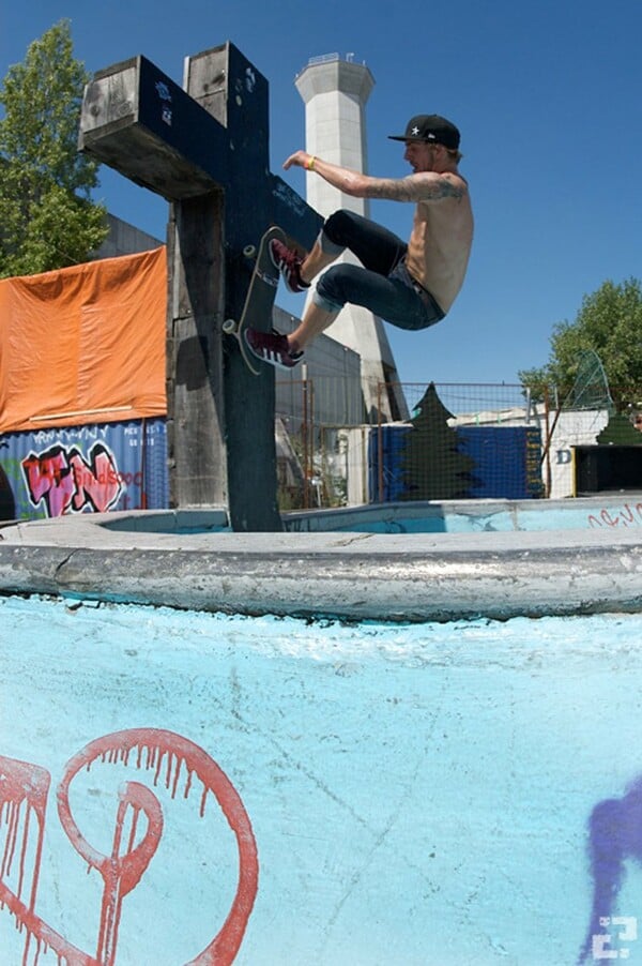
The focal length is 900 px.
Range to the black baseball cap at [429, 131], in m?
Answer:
Approximately 3.471 metres
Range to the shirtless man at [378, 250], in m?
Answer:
Approximately 3.733 metres
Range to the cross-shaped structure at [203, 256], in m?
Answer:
Approximately 4.386 metres
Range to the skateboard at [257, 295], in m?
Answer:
Approximately 4.365 metres
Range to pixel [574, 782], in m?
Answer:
Approximately 1.964 metres
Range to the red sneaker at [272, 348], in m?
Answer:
Approximately 4.301 metres
